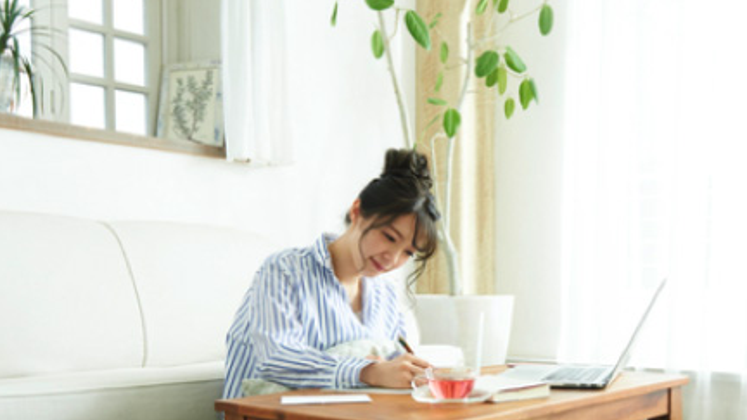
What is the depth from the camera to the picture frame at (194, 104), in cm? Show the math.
Edge pixels: (190, 62), (190, 143)
Real size across the line of sight ≈ 31.4 cm
Size in the image = 143 - 62 = 81 px
Focal length ≈ 840 px
Distance = focal length · real size / size in the image = 840 · 31.4 / 81 = 325.6 cm
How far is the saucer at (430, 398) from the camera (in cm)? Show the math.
Edge pixels: (410, 394), (489, 394)
Real size across the line of sight ≈ 14.2 cm
Size in the image = 489 - 410 = 79 px
Distance = focal length · real size / size in the image = 840 · 14.2 / 79 = 151.0 cm
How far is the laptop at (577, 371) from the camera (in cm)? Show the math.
Edge pixels: (508, 378), (668, 283)
Real size across the line of sight ≈ 40.0 cm
Size in the image = √((668 - 508)² + (378 - 283)²) = 186 px
Distance = focal length · real size / size in the image = 840 · 40.0 / 186 = 180.6 cm
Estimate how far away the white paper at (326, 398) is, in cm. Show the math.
Edge pixels: (279, 400), (371, 398)
Real size across the line of sight ≈ 16.2 cm
Size in the image = √((371 - 279)² + (400 - 398)²) = 92 px
Distance = focal length · real size / size in the image = 840 · 16.2 / 92 = 147.9 cm
